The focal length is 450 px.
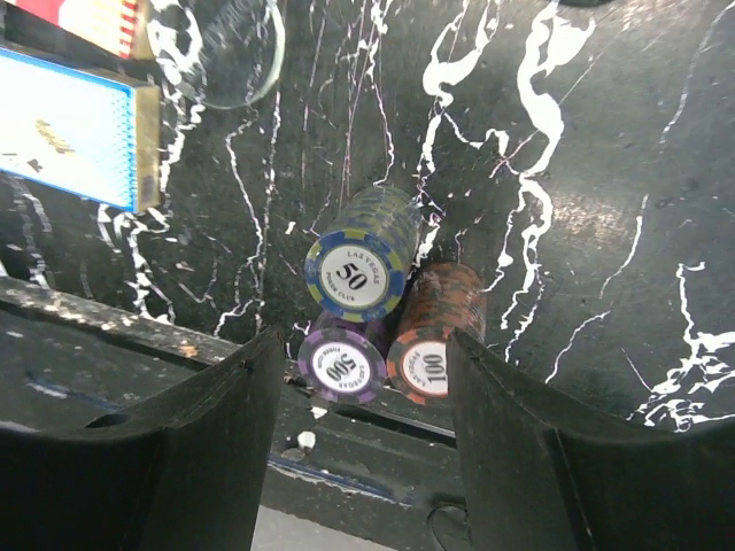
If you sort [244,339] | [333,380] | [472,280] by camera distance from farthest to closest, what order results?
[244,339] → [472,280] → [333,380]

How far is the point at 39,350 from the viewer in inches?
13.57

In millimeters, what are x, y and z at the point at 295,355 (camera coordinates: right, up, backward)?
(-46, -48, -286)

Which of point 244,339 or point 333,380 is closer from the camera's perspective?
point 333,380

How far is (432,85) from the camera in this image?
199 mm

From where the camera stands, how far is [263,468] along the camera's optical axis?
120mm

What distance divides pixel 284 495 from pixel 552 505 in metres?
0.330

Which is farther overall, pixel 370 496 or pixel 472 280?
pixel 370 496

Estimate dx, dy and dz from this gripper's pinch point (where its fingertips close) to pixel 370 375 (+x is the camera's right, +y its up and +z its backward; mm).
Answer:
(2, -21, -44)

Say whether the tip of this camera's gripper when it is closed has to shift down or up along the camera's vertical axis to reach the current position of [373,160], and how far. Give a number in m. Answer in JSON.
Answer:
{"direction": "up", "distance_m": 0.078}

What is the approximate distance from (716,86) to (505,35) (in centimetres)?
8.5

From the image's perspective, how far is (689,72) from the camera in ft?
0.578

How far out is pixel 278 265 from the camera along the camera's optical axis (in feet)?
0.850

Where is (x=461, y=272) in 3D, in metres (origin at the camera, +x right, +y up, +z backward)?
(0.046, 0.004, -0.224)

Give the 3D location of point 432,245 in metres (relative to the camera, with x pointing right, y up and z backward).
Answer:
(0.033, 0.018, -0.232)

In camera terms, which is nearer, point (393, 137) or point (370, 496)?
point (393, 137)

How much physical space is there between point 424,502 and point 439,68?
281 millimetres

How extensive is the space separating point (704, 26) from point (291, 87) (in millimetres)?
170

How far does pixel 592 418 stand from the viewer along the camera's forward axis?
0.077 meters

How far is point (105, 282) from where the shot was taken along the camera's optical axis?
29.5 cm

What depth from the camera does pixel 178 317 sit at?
294 millimetres

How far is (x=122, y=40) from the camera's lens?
0.657 feet

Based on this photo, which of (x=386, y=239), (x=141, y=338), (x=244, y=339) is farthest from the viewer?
(x=141, y=338)

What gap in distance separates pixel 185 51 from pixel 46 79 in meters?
0.069

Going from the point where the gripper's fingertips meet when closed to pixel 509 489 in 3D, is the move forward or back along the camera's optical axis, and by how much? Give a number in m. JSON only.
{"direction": "back", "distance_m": 0.067}

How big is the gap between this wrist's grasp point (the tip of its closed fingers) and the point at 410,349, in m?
0.040

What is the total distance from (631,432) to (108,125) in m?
0.247
